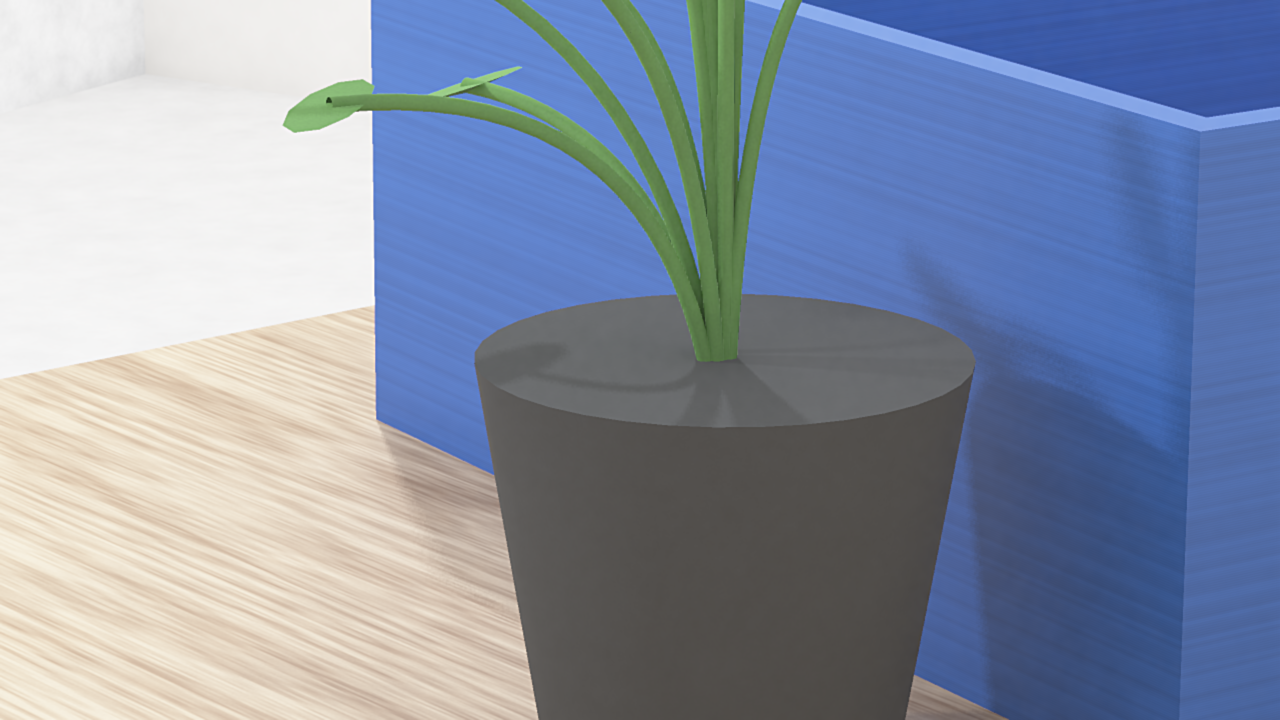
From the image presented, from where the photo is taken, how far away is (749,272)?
1.272 meters

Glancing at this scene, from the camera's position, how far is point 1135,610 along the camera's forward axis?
1147mm

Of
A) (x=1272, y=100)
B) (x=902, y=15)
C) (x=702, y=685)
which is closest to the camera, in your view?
(x=702, y=685)

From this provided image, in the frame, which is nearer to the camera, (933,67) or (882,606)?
(882,606)

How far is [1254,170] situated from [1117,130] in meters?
0.036

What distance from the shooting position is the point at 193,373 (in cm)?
151.8

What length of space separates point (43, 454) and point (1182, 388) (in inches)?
17.49

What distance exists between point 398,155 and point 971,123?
30.1 centimetres

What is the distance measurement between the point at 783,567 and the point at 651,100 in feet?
0.826

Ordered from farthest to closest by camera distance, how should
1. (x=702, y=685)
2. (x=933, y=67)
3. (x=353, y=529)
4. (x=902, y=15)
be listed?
(x=902, y=15) → (x=353, y=529) → (x=933, y=67) → (x=702, y=685)

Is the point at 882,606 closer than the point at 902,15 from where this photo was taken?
Yes

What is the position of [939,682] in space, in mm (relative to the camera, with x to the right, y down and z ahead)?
(80, 86, 1223)

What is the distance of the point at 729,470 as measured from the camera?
1.071 meters

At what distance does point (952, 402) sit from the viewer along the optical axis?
1100 millimetres

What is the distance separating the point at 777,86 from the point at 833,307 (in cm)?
9.8

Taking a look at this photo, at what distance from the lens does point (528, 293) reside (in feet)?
4.511

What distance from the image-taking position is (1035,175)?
1156mm

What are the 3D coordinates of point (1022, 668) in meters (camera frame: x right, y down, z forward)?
(0.099, 0.080, 1.191)

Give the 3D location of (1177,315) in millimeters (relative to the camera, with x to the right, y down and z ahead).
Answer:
(130, -11, 1116)

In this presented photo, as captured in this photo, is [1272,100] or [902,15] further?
[1272,100]

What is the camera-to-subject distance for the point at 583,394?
1093 millimetres

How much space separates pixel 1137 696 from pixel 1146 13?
1.594 ft

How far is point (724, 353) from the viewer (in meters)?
1.122
